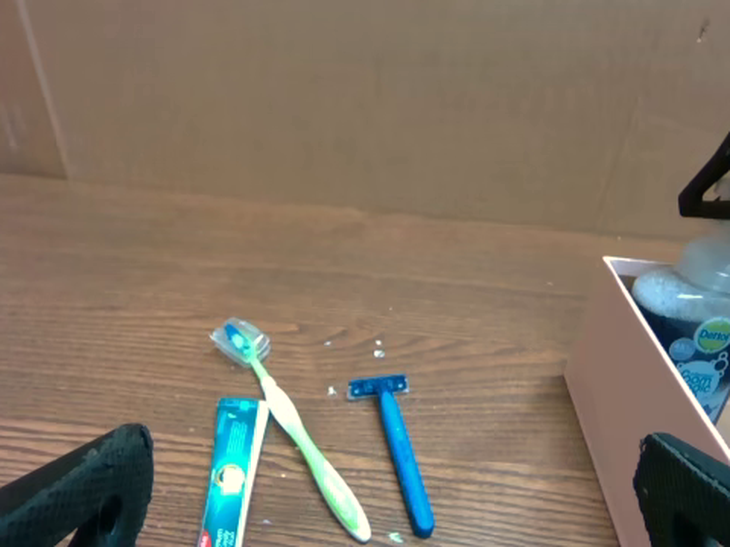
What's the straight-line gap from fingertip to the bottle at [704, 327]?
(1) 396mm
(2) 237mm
2
